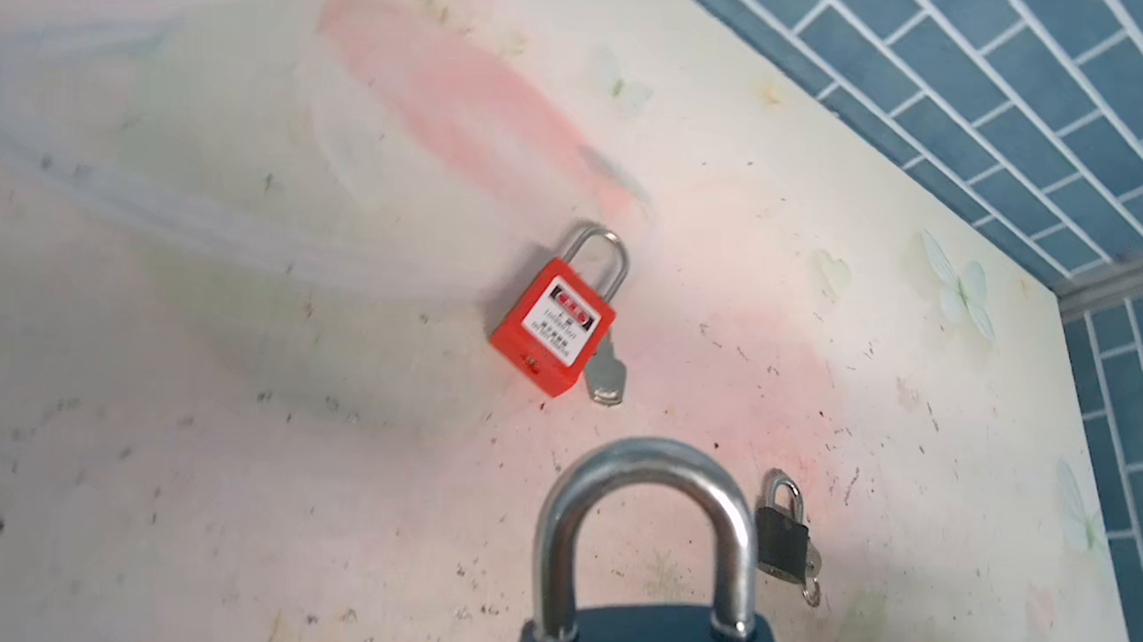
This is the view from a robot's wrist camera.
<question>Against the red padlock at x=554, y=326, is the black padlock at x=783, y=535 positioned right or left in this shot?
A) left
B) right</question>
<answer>B</answer>
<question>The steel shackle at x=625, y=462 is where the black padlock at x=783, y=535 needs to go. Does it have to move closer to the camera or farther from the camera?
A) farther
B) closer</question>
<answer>B</answer>
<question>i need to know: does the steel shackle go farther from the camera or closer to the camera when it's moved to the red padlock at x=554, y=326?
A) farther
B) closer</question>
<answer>A</answer>
